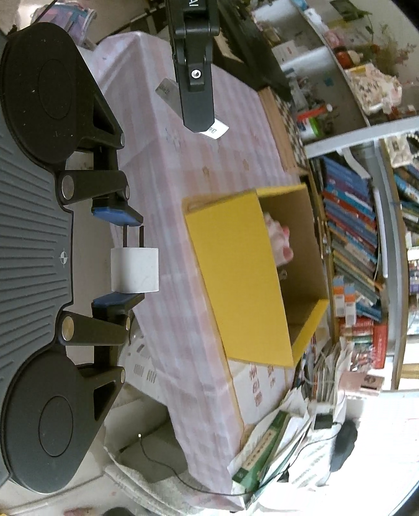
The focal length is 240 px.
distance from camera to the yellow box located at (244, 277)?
0.295m, roughly.
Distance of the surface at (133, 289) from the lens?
Roughly 0.125m.
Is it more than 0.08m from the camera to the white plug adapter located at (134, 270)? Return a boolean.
true
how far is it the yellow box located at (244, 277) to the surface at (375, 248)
That's roughly 0.686m.
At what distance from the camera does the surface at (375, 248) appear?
Close to 0.671m.
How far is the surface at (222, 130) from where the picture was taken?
0.148m or so.
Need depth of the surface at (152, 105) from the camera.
0.311m.
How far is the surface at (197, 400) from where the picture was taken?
I'd say 0.380m.
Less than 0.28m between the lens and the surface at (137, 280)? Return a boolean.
true
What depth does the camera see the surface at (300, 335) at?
I'd say 0.350m.
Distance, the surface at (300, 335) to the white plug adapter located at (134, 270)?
About 0.323m, straight-line.
